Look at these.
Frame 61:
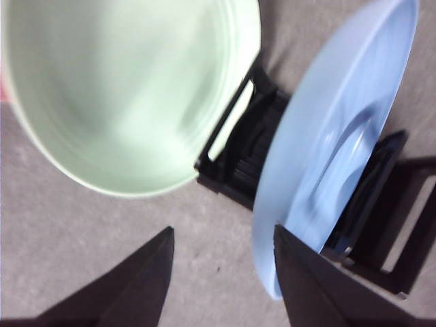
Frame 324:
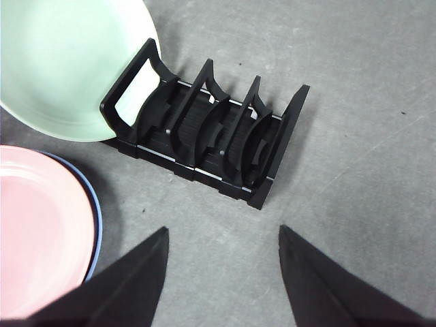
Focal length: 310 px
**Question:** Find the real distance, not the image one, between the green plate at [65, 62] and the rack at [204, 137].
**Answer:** The distance from the green plate at [65, 62] to the rack at [204, 137] is 6.5 in.

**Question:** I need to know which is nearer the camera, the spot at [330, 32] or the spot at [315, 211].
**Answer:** Between the spot at [330, 32] and the spot at [315, 211], the one that comes first in depth is the spot at [315, 211].

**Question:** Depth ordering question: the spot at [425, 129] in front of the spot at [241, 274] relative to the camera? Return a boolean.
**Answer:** false

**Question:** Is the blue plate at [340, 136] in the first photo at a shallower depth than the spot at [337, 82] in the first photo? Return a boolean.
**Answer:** false

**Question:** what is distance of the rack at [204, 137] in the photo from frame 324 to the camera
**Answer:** From the lens, the rack at [204, 137] in the photo from frame 324 is about 13.9 in away.

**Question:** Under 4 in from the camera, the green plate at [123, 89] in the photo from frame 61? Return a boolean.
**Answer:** false

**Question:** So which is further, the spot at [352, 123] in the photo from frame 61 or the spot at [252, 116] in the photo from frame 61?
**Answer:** Of the spot at [352, 123] in the photo from frame 61 and the spot at [252, 116] in the photo from frame 61, the one with the larger depth is the spot at [252, 116] in the photo from frame 61.

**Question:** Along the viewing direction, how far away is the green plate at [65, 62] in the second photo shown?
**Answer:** The green plate at [65, 62] in the second photo shown sits 12.7 in from the camera.

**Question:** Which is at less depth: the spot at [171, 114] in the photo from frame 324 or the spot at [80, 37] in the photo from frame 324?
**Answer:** The nearer to the camera, of the spot at [171, 114] in the photo from frame 324 and the spot at [80, 37] in the photo from frame 324, is the spot at [80, 37] in the photo from frame 324.

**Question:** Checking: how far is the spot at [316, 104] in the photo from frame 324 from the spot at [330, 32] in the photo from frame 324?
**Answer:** The straight-line distance between the spot at [316, 104] in the photo from frame 324 and the spot at [330, 32] in the photo from frame 324 is 5.5 in.

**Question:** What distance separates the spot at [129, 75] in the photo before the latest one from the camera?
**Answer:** The depth of the spot at [129, 75] in the photo before the latest one is 8.5 in.

